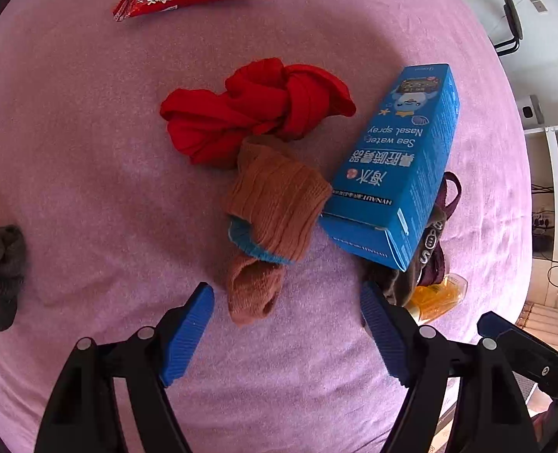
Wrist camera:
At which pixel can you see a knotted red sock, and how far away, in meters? (246, 108), 0.095 meters
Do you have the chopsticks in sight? nope
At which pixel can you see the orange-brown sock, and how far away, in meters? (274, 205), 0.094 meters
